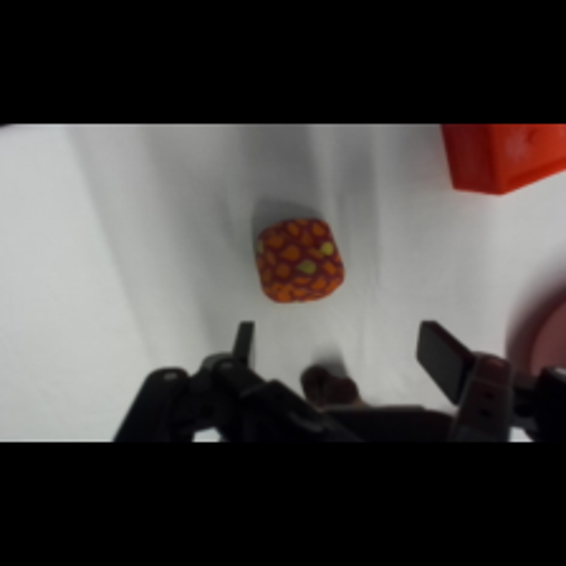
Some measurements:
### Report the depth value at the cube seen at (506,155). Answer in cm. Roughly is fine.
I'd estimate 19 centimeters.

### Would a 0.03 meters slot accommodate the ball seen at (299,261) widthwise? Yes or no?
No

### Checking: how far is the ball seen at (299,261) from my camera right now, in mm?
212 millimeters or so.

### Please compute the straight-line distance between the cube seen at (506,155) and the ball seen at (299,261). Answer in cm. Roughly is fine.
It's about 14 centimeters.

